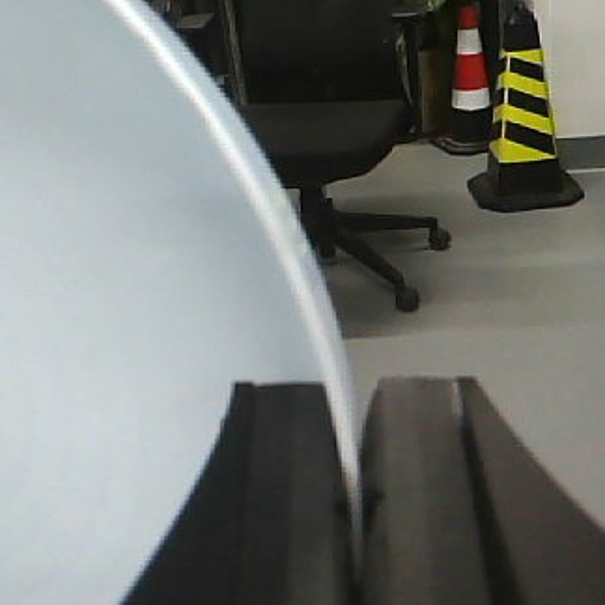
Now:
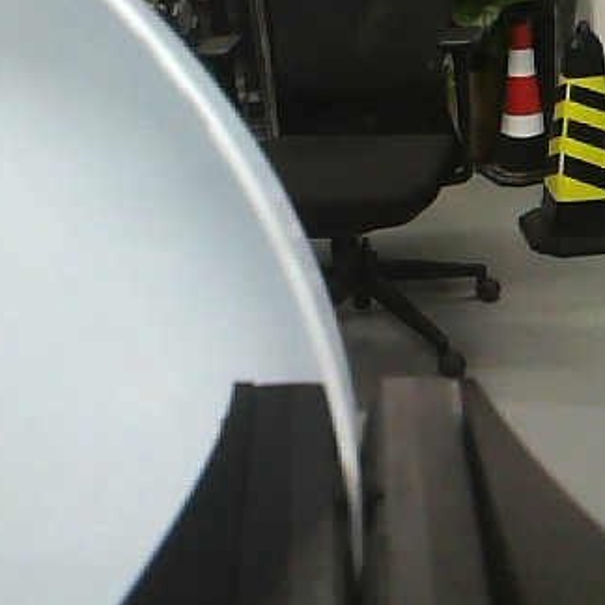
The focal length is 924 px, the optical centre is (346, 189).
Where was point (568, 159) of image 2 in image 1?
[509, 125]
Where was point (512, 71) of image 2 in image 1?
[460, 50]
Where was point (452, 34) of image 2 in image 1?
[403, 9]
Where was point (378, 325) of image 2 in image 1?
[342, 272]
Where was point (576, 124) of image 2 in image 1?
[515, 92]
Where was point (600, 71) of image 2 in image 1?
[535, 45]
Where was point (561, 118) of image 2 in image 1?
[502, 88]
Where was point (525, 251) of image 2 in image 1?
[473, 208]
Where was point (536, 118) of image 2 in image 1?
[483, 92]
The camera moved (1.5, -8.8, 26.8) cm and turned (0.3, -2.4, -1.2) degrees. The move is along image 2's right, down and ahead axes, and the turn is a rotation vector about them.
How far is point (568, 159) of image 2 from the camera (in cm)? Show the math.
Same point in image 1: (509, 125)
Lens distortion: small
Corrected for the turn = (509, 125) rotated by (-0.3, 2.4, 1.2) degrees = (550, 133)
Parallax in y = 133 - 159 = -26 px
Pixels from centre = 133 - 189 = -56 px
Depth = (focal length * move down - pixels from centre * move ahead) / parallax = (924 * (-8.8) - (-56) * 26.8) / (-26) = (-8131.2 - (-1500.8)) / (-26) = -6630.4 / (-26) = 255.0 cm
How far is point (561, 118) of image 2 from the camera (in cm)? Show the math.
Same point in image 1: (502, 88)
Lens distortion: small
Corrected for the turn = (502, 88) rotated by (-0.3, 2.4, 1.2) degrees = (544, 96)
Parallax in y = 96 - 118 = -22 px
Pixels from centre = 96 - 189 = -93 px
Depth = (focal length * move down - pixels from centre * move ahead) / parallax = (924 * (-8.8) - (-93) * 26.8) / (-22) = (-8131.2 - (-2492.4)) / (-22) = -5638.8 / (-22) = 256.3 cm
